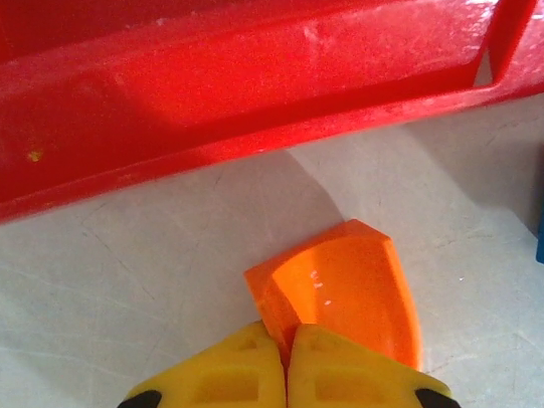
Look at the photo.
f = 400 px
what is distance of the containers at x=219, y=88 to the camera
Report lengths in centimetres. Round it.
6
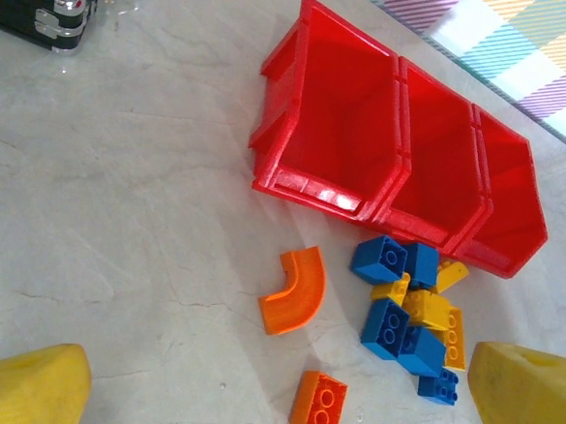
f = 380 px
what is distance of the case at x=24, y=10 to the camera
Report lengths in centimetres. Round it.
25
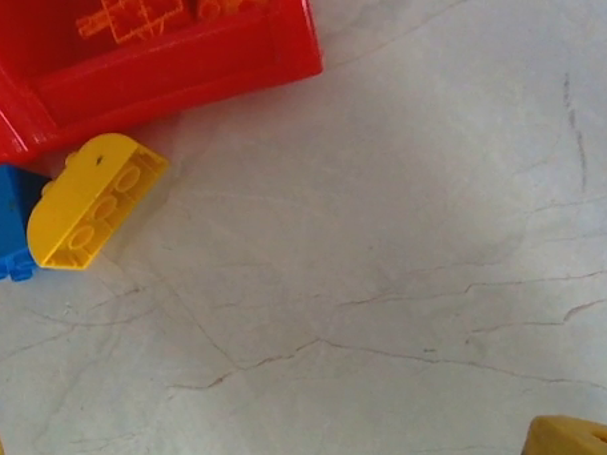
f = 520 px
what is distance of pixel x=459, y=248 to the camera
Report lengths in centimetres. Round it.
21
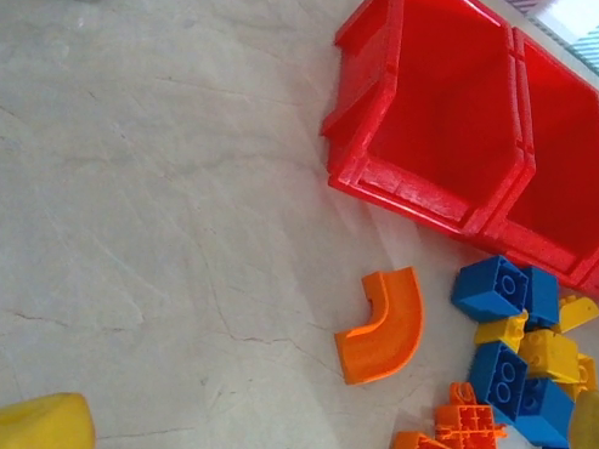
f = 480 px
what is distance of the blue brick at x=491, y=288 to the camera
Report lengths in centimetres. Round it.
32
